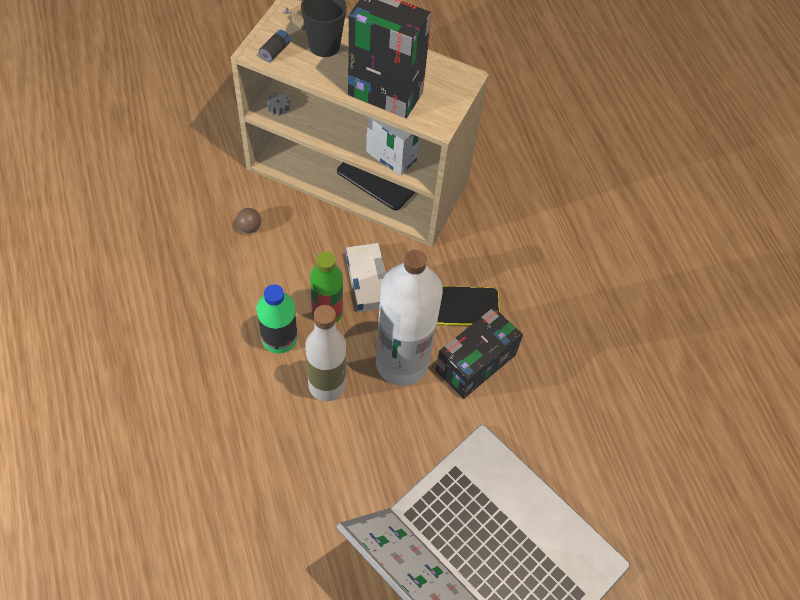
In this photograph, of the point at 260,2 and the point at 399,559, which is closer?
the point at 399,559

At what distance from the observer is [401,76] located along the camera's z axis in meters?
1.32

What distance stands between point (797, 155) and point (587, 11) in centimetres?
52.8

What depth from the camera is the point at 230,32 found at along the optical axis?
184.7 centimetres

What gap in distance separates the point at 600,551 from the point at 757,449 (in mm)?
323

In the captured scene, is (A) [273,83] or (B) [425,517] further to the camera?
(A) [273,83]

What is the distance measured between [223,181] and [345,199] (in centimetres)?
22.7

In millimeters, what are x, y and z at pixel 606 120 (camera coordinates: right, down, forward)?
(405, -352, 1784)

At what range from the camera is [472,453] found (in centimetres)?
140.8

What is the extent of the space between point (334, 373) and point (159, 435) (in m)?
0.29

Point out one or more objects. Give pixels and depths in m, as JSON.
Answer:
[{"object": "ball", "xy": [248, 220], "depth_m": 1.570}]

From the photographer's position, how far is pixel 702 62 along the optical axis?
1.88m

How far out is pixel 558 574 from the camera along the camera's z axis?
132.1 cm

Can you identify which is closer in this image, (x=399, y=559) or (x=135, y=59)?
(x=399, y=559)

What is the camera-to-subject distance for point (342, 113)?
5.135 feet

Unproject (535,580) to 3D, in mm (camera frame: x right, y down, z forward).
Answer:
(196, 405, 1315)

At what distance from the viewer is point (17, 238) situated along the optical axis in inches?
61.93

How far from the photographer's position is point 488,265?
1.60 m
